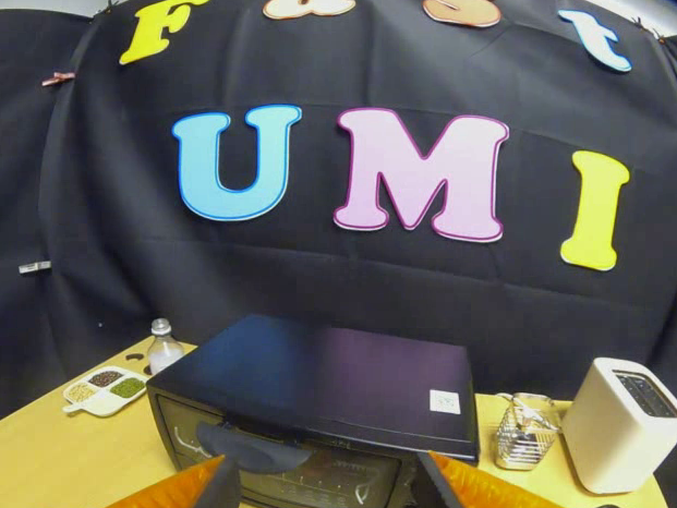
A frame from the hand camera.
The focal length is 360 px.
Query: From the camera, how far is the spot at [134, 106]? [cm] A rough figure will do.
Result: Somewhere near 78cm.
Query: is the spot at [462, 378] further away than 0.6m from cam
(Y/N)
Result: N
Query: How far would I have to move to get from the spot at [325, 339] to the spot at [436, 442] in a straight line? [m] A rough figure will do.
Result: Estimated: 0.22m.
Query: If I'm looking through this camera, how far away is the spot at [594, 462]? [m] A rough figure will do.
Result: I'd say 0.31m.
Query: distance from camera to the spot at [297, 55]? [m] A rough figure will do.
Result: Depth: 0.70m.
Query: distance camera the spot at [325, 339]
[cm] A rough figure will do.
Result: That's 43cm.
